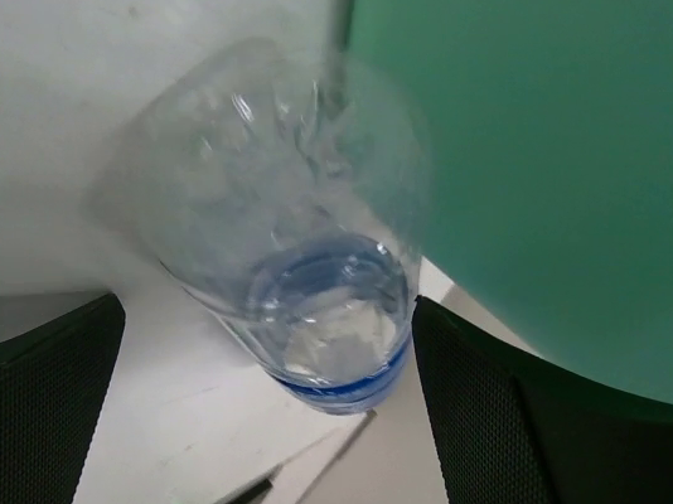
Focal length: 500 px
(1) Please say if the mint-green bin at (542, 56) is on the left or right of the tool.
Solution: I'm going with right.
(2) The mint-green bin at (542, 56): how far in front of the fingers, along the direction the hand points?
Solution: 8 millimetres in the pointing direction.
